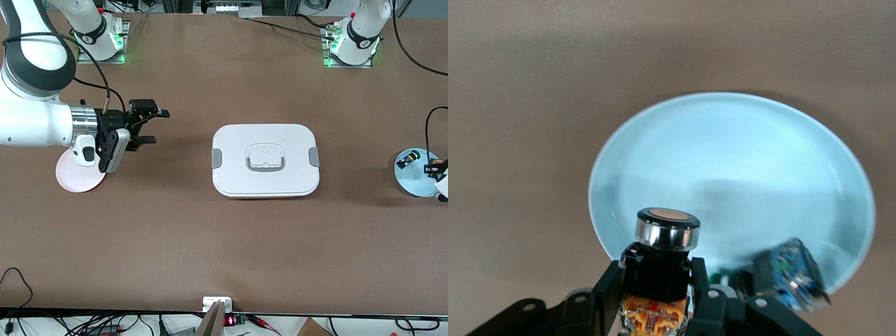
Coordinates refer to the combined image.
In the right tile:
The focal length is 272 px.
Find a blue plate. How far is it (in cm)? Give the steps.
Pixel: (728, 161)
Edge pixels: (595, 163), (874, 207)
Size in the image = sqrt((874 - 595)^2 + (207 - 163)^2) = 282 px
Actual size ≈ 17.2 cm
Distance from the camera = focal length * actual size / size in the image = 272 * 17.2 / 282 = 16.6 cm
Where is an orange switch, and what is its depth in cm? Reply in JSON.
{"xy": [664, 242], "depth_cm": 14.3}
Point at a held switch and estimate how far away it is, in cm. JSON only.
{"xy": [790, 270], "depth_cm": 17.9}
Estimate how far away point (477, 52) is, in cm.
18.4
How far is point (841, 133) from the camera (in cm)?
15.9
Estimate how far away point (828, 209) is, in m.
0.176
